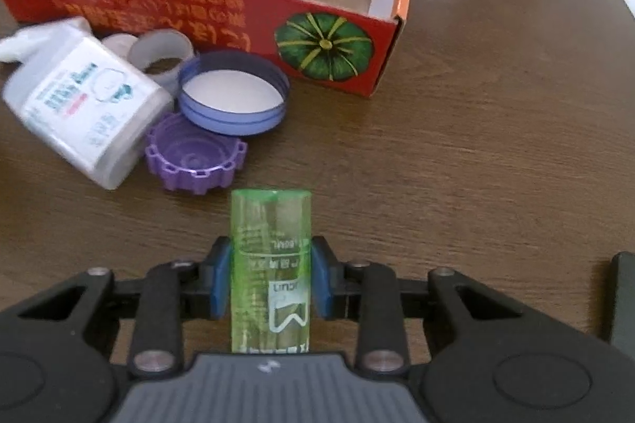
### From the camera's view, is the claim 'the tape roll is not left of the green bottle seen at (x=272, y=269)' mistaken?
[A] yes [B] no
[A]

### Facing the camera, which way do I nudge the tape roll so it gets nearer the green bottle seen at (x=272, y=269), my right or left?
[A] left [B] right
[A]

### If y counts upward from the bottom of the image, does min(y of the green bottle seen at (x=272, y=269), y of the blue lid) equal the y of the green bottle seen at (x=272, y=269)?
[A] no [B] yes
[B]

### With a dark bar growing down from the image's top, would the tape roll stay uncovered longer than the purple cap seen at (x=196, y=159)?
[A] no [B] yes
[A]

